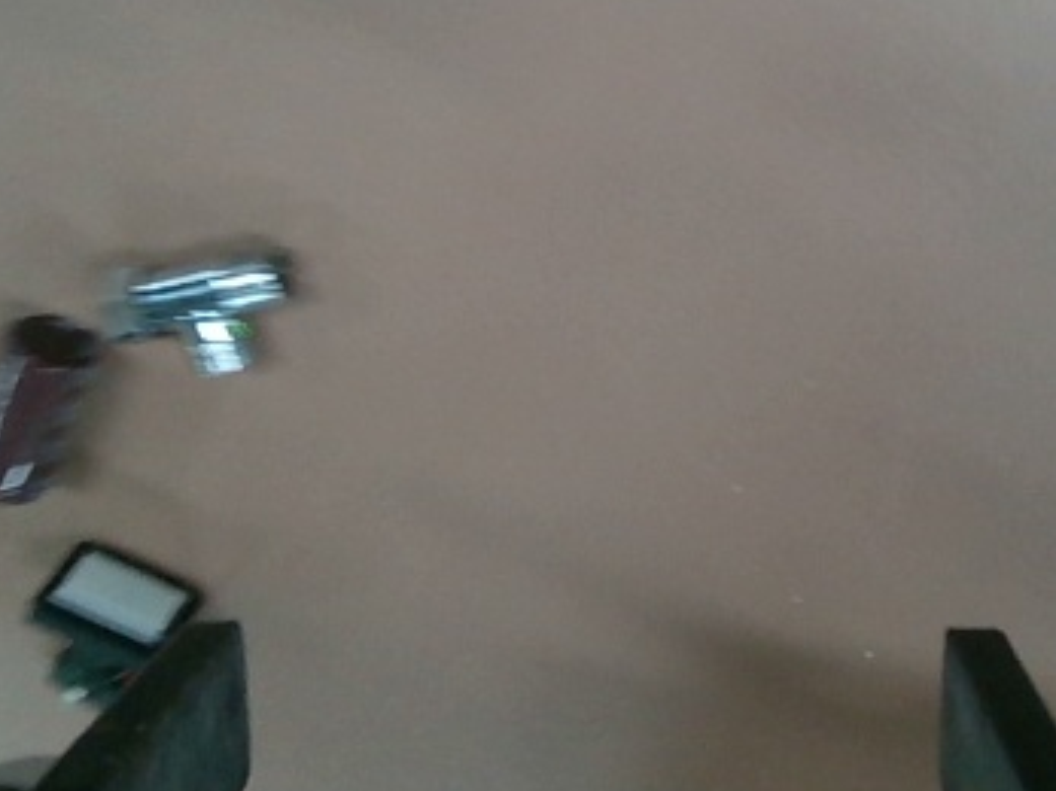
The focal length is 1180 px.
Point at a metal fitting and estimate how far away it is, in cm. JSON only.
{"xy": [202, 302], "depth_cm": 37.9}
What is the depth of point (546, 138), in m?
0.37
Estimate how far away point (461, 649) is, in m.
0.44
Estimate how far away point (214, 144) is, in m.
0.38
